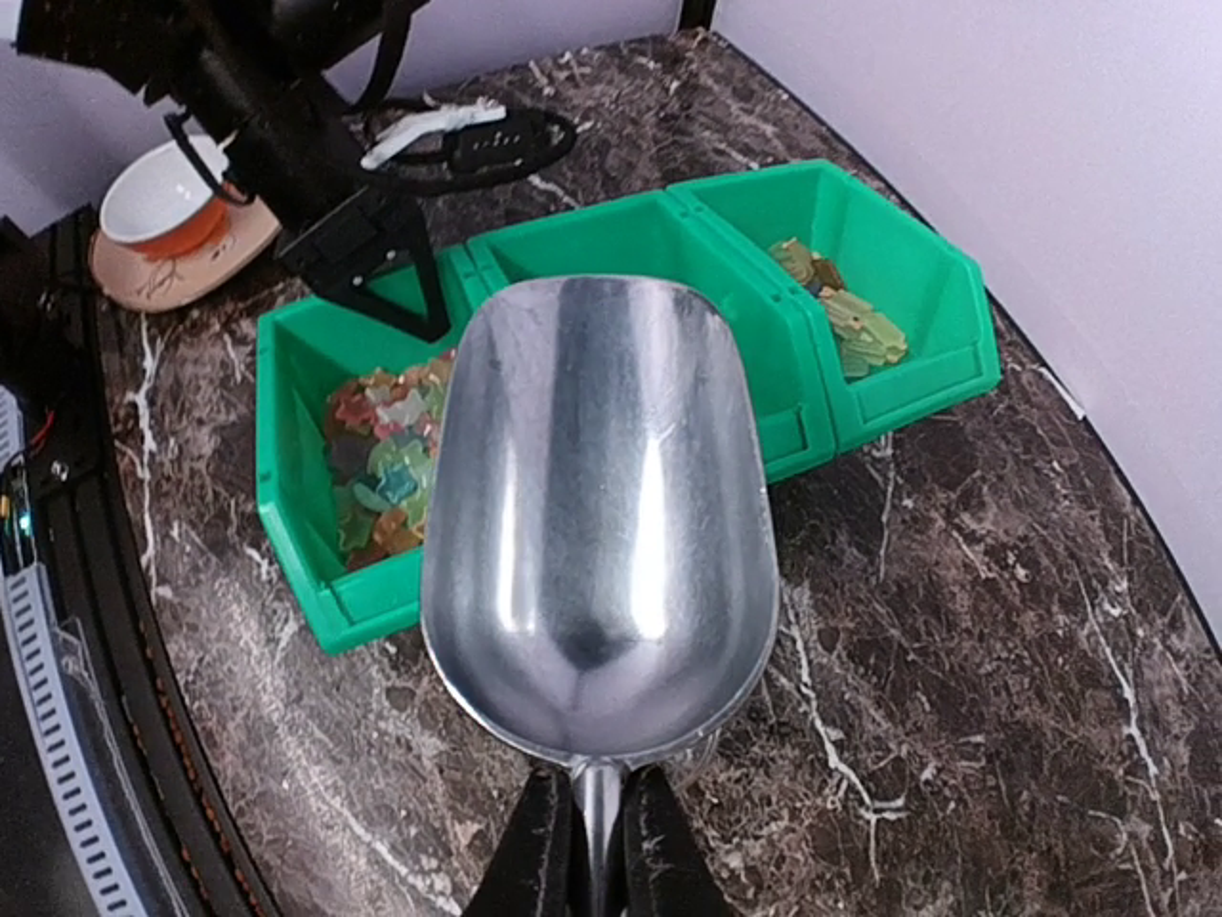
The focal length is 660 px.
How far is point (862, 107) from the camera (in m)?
0.565
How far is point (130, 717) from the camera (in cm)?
31.8
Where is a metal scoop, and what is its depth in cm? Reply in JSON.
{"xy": [600, 583], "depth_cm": 10.4}
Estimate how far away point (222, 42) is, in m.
0.207
